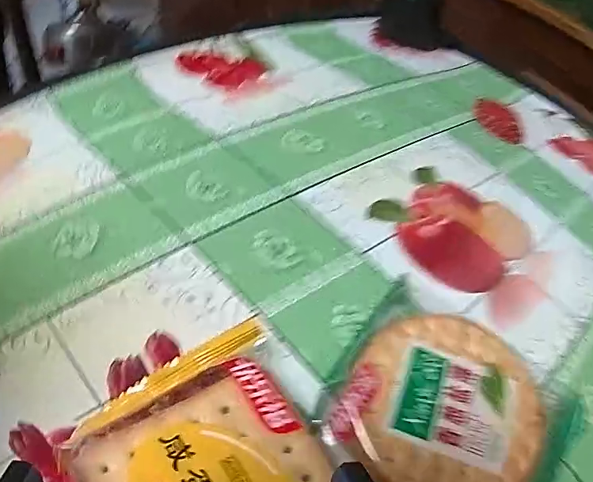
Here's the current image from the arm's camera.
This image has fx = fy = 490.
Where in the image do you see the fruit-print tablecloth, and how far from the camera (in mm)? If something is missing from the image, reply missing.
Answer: (192, 183), 232 mm
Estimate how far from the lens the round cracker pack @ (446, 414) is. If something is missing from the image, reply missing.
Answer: ~144 mm.
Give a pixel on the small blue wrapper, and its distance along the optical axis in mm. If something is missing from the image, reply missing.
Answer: missing
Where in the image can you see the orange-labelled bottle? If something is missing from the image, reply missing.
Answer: missing
